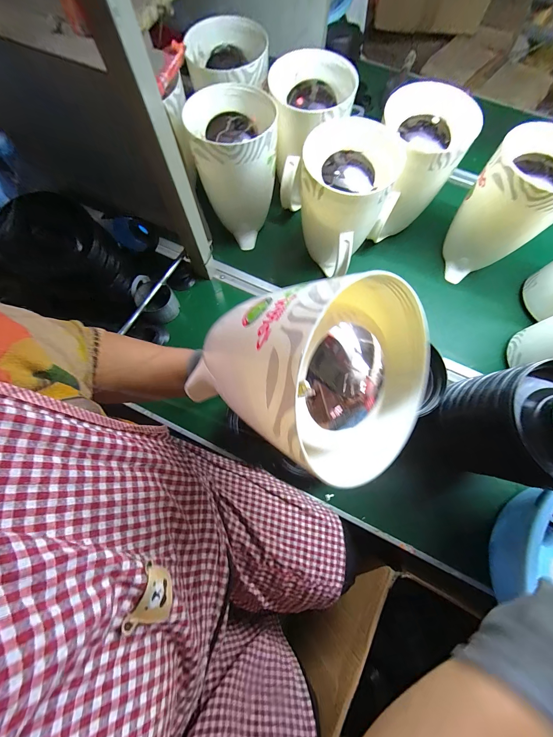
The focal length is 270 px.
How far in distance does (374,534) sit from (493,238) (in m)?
0.61

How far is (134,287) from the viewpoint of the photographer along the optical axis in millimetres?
570

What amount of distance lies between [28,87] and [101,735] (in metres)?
0.74

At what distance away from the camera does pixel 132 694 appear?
0.18 meters

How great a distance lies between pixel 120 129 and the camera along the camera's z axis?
17.10 inches

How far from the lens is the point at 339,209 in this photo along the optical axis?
47.0 cm

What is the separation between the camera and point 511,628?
0.20m

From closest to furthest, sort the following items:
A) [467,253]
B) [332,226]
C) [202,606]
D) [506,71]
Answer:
[202,606] → [332,226] → [467,253] → [506,71]

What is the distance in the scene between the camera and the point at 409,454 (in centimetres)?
50.8

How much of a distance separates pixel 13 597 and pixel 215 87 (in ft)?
2.30

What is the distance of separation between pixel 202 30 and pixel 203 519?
939 millimetres

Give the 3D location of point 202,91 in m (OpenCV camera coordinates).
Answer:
(-0.130, -0.484, 0.491)

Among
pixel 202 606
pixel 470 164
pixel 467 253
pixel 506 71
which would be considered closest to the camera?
pixel 202 606

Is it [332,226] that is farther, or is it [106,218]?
[106,218]

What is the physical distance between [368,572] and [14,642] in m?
0.55

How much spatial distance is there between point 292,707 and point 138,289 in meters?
0.77

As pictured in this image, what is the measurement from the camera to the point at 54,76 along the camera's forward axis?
391 mm

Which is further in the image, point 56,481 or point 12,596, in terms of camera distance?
point 56,481

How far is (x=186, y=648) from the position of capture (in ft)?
0.75

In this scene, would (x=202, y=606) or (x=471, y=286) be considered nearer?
(x=202, y=606)

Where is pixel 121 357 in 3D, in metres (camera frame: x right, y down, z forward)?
(-0.208, -0.012, 0.367)

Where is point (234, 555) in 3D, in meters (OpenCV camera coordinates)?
(-0.063, 0.277, 0.394)

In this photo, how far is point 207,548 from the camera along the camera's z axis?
30.6 centimetres
